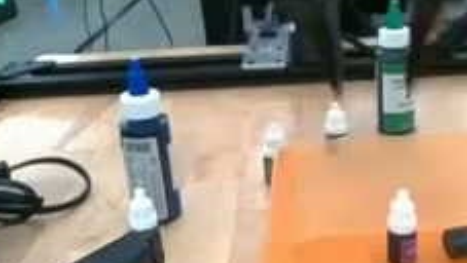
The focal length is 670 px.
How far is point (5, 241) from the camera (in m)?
0.461
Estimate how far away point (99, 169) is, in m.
0.560
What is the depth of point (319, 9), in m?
0.406
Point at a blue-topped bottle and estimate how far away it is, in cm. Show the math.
Position in the image: (147, 130)
Endpoints: (134, 60), (156, 212)
Size in pixels = sqrt((156 - 134)**2 + (212 - 60)**2) = 154 px
Actual size ~ 10.9 cm
Distance = focal length * actual size / size in pixels = 670 * 10.9 / 154 = 47.4 cm
